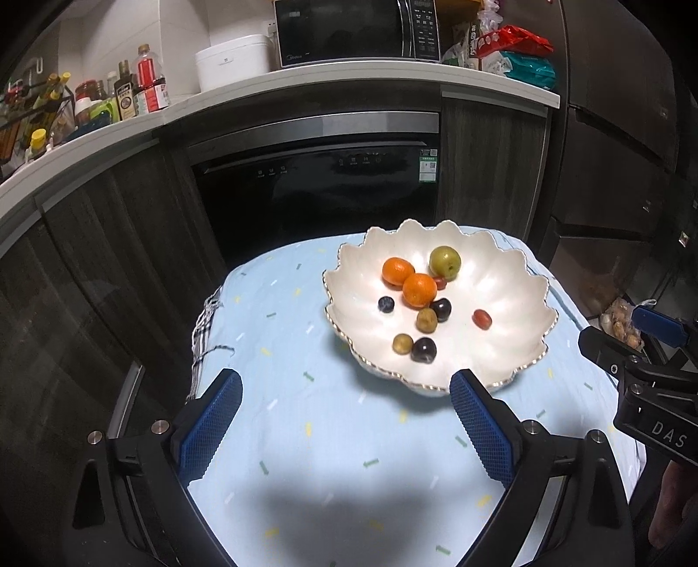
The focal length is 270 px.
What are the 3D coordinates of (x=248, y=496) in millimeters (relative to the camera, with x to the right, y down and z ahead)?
(-91, 188, 189)

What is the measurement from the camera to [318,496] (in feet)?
0.63

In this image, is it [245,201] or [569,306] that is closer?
[569,306]

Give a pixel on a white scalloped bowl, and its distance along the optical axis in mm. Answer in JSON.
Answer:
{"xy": [515, 279], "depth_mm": 320}

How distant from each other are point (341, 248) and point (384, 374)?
7.32 inches

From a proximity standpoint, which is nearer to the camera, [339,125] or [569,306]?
[569,306]

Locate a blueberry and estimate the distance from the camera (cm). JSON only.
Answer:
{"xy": [385, 304], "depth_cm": 34.2}

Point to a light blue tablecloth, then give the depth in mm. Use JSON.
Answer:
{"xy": [305, 428], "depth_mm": 246}

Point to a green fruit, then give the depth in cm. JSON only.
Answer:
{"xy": [444, 260], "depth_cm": 35.6}

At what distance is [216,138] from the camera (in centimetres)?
47.8

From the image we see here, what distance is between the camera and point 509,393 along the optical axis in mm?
245

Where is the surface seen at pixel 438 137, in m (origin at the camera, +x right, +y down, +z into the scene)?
(0.211, -0.362, 0.503)

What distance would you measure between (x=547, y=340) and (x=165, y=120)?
820 millimetres

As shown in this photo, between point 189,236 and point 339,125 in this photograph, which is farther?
point 189,236

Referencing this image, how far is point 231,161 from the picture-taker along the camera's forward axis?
52.5 cm

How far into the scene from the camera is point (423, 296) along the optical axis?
32.5 centimetres

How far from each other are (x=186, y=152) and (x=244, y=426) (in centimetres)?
60.3

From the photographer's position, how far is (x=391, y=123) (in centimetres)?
48.4

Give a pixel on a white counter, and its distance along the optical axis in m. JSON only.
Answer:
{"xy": [349, 70], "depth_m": 0.380}

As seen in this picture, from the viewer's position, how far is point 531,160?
20.39 inches

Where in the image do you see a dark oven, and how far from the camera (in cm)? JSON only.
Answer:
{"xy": [318, 192], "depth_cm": 59.7}

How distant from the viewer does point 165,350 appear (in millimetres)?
469

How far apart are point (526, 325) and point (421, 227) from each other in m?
0.22
